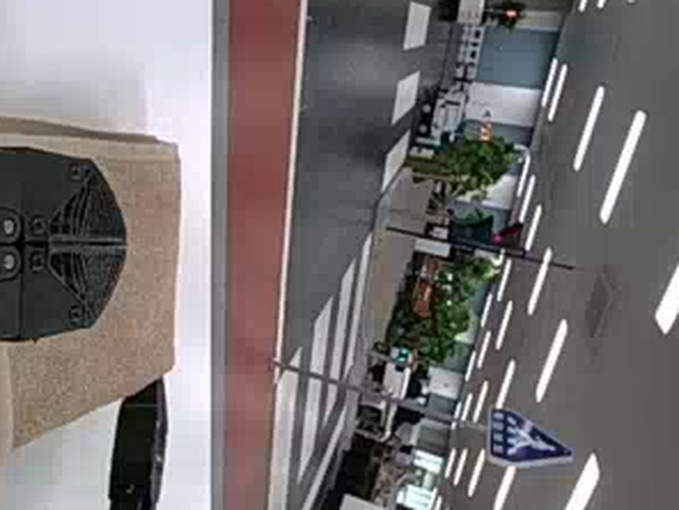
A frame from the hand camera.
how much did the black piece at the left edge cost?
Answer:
Can't tell from the photo.
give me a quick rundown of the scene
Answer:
The image is turned sideways and shows an indoor mock street with a dark road, white stripes and a reddish strip along it. A blue sign on a thin pole stands near the stripes, with leafy plants and assorted equipment behind it. Rows of bright ceiling lights run along the right, and a tan and black part, likely the gripper, is at the left edge.
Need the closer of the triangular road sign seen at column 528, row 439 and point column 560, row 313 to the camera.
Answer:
triangular road sign seen at column 528, row 439
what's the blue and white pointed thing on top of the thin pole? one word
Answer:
Sign
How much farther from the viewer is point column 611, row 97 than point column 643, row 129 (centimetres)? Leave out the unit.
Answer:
166
